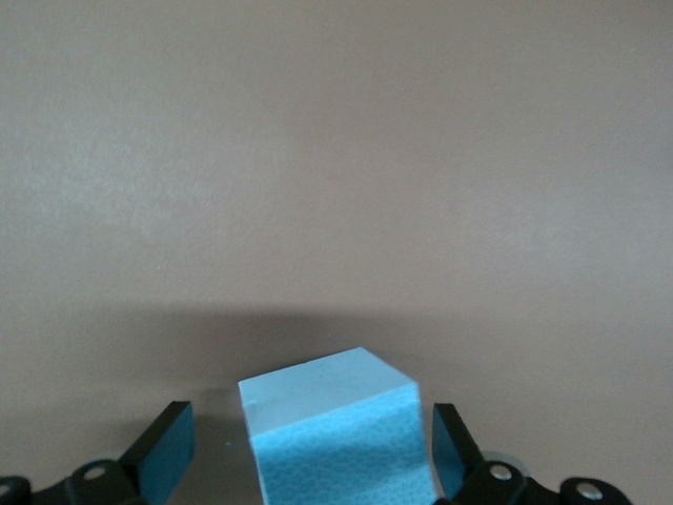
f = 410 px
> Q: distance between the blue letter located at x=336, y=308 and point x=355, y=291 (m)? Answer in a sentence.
I can't spot any blue letter.
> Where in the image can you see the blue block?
x=337, y=421
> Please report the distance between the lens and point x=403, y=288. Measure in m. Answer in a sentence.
From where the picture was taken, point x=403, y=288 is about 0.190 metres away.
